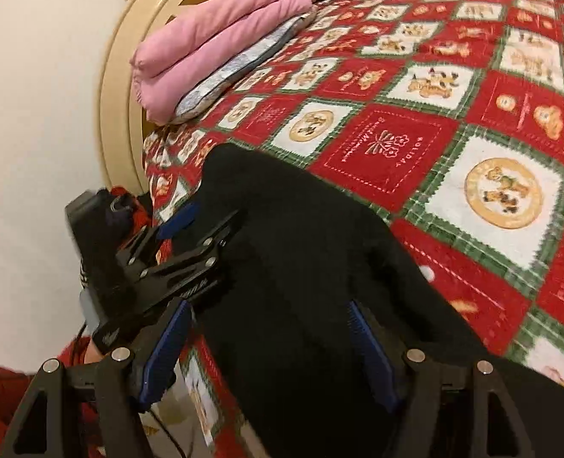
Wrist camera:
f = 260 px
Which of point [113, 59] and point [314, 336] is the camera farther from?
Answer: point [113, 59]
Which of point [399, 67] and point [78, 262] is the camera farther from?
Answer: point [78, 262]
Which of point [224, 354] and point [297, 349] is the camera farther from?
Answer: point [224, 354]
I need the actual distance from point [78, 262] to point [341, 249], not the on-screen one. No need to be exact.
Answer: 111 centimetres
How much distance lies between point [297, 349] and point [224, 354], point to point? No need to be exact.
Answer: 6 centimetres
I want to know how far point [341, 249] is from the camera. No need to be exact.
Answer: 15 centimetres
